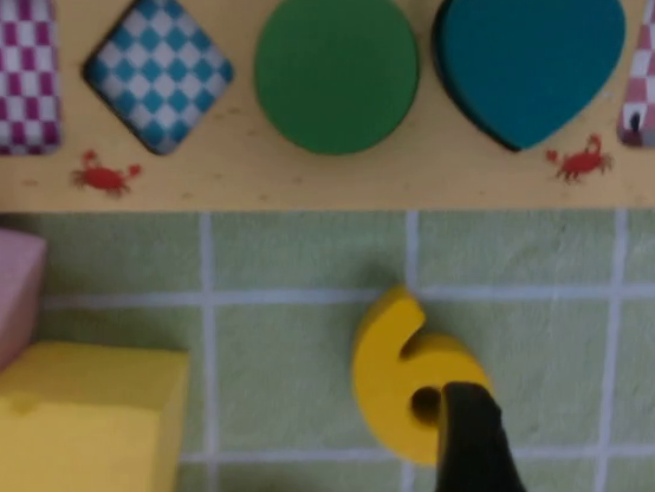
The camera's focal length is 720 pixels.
How far is the teal heart located at <532, 53> from the point at <445, 470> in m? Format: JSON
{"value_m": 0.101}
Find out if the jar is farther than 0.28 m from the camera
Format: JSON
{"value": null}
I need to know if the blue checked diamond is closer than 0.11 m to the camera. Format: JSON
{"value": false}
Along the viewing direction, how far away is the green circle in m? Format: JSON
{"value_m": 0.151}
Locate the yellow cube and estimate the distance from the camera (m). Format: JSON
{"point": [71, 437], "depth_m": 0.139}
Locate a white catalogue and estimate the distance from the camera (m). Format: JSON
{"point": null, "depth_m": null}
Depth reading at the point at <531, 161> in m? Format: JSON
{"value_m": 0.163}
